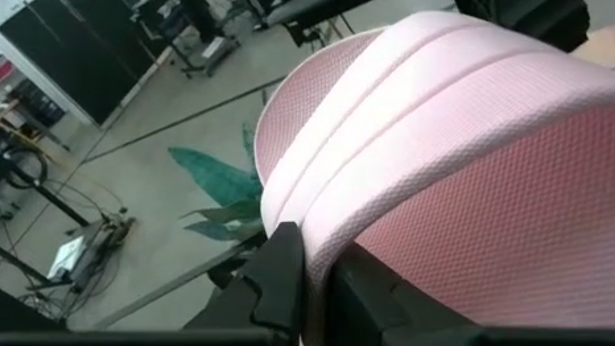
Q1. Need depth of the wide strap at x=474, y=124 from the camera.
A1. Roughly 81 millimetres from the viewpoint.

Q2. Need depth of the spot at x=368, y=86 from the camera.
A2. Roughly 111 millimetres from the viewpoint.

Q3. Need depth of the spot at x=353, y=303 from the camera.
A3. Roughly 70 millimetres from the viewpoint.

